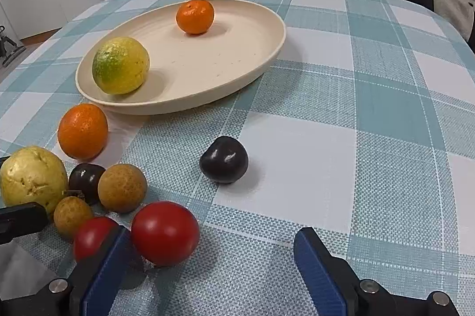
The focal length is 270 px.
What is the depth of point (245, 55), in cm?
22.7
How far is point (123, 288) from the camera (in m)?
0.126
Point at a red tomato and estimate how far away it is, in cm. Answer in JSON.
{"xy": [164, 229], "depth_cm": 10.9}
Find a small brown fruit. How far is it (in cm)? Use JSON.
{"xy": [122, 188], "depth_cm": 13.7}
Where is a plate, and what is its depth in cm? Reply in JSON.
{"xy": [193, 71], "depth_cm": 22.4}
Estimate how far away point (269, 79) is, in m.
0.207
